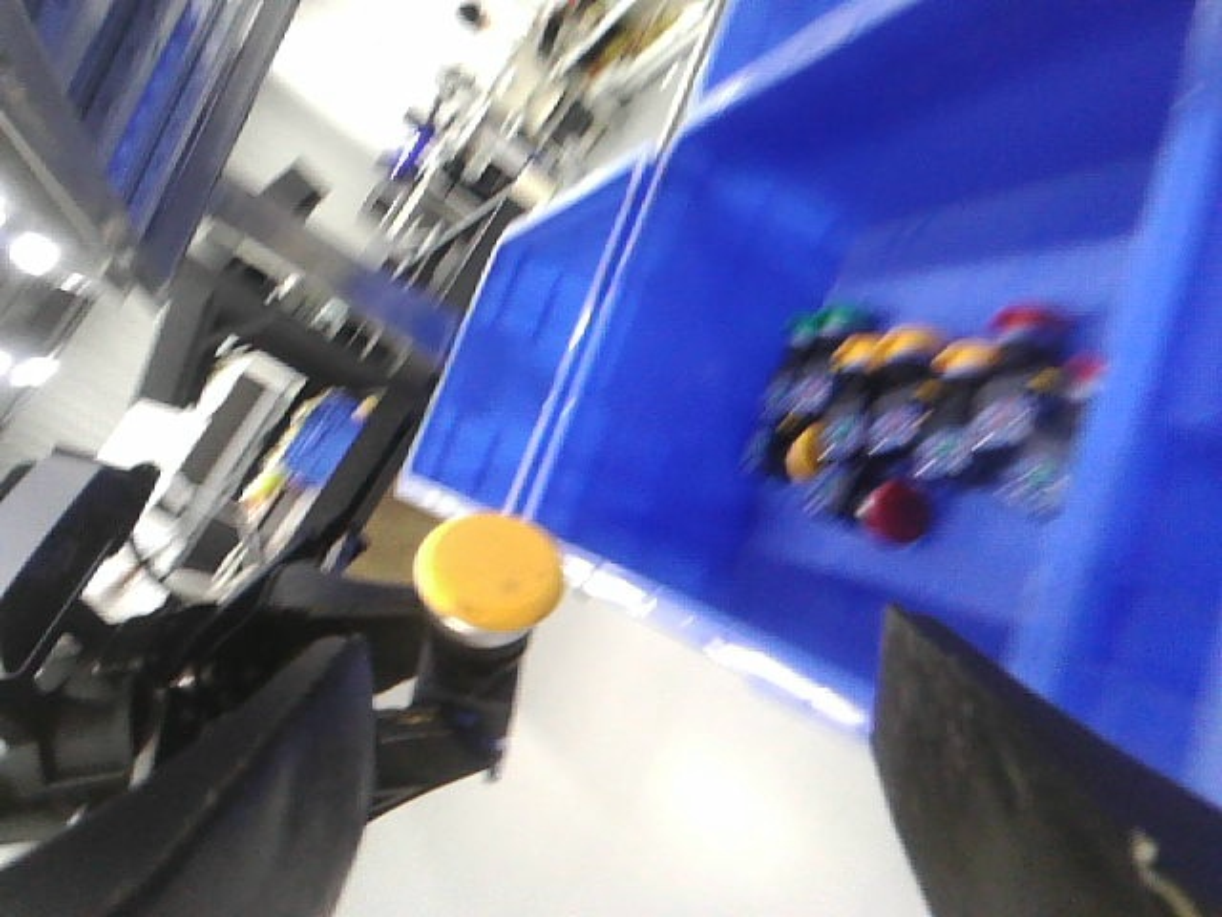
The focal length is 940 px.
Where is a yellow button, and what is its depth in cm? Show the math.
Position in the image: (489, 574)
Endpoints: (415, 573), (562, 573)
Apparent span = 562 - 415 = 147 px
True span: about 3.8 cm
Depth = focal length * true span / apparent span = 940 * 3.8 / 147 = 24.3 cm
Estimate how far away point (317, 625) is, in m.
0.29
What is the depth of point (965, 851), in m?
0.09
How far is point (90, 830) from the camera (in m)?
0.07
